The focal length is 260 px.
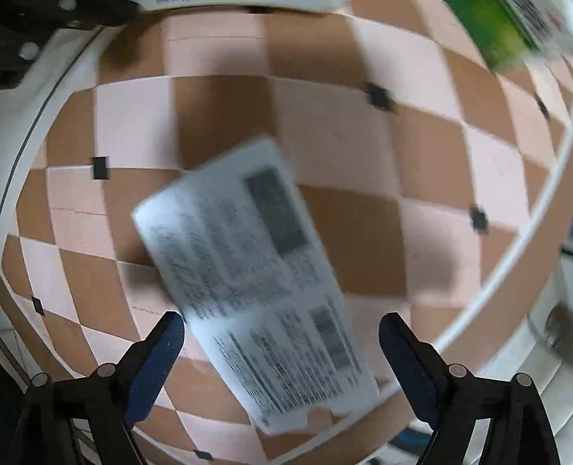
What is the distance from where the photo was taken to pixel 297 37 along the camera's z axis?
0.331 ft

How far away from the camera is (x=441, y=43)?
0.326ft

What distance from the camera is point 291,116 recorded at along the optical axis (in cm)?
10.7

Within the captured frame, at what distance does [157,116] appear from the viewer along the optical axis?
107 millimetres

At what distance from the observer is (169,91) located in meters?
0.10

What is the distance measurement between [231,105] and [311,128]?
37mm

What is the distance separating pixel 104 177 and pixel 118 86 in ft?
0.17

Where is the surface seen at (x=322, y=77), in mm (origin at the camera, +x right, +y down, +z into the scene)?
(17, -70, 104)

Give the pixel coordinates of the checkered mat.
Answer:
(347, 144)

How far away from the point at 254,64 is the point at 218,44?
23 mm

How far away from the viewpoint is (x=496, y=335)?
122 millimetres

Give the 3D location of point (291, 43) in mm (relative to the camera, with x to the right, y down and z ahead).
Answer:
(3, -89, 101)

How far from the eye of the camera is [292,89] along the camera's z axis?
0.10m

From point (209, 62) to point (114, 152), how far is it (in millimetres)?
65

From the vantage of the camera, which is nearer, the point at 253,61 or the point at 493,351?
the point at 253,61

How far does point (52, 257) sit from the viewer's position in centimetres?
11.9
